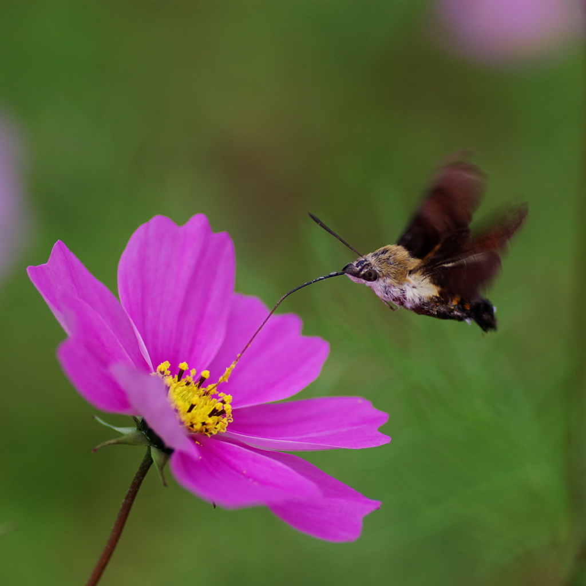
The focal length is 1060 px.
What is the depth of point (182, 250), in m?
0.186
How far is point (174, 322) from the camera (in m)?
0.187
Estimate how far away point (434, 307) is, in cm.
18.8
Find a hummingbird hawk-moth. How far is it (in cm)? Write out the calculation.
Position in the image: (441, 253)
Edge pixels: (385, 301), (526, 206)
Apparent size = √((526 - 385)² + (301 - 206)²) = 170 px
True size ≈ 3.0 cm
Depth = focal length · true size / apparent size = 1060 · 3.0 / 170 = 18.7 cm
